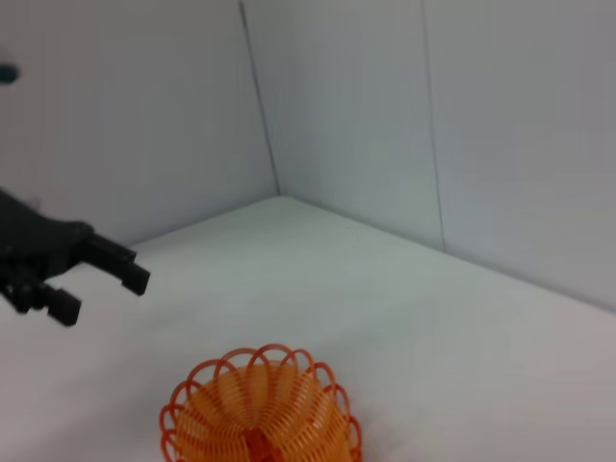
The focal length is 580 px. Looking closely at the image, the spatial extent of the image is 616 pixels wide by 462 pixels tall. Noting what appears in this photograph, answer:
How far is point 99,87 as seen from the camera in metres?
0.793

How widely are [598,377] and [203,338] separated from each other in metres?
0.347

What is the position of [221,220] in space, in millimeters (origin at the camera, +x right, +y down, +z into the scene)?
(-143, -18, 900)

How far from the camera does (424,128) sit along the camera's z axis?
0.616 m

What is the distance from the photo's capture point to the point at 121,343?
596mm

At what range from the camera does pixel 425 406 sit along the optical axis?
42.4cm

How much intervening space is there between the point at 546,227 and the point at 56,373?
47.7cm

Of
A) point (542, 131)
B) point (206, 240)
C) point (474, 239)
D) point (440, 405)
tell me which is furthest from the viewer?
point (206, 240)

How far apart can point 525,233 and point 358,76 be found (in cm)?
27.1

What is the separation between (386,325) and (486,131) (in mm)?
203

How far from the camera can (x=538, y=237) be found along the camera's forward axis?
0.535 metres

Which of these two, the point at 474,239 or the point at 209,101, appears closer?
the point at 474,239

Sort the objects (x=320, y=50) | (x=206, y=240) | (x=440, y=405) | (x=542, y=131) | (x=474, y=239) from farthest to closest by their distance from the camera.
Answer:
(x=206, y=240)
(x=320, y=50)
(x=474, y=239)
(x=542, y=131)
(x=440, y=405)

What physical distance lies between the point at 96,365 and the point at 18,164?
1.149ft

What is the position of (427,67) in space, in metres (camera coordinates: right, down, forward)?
(0.113, -0.164, 0.583)

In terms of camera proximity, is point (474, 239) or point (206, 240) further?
point (206, 240)

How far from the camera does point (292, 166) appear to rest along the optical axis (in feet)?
2.957

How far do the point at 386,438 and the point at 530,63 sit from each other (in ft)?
1.035

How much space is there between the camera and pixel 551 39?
1.495 feet

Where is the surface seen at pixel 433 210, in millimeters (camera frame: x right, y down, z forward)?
(133, -25, 651)

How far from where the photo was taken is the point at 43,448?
46.4 cm

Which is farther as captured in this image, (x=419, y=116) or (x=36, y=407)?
(x=419, y=116)

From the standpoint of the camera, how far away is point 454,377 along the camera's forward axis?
44.8cm
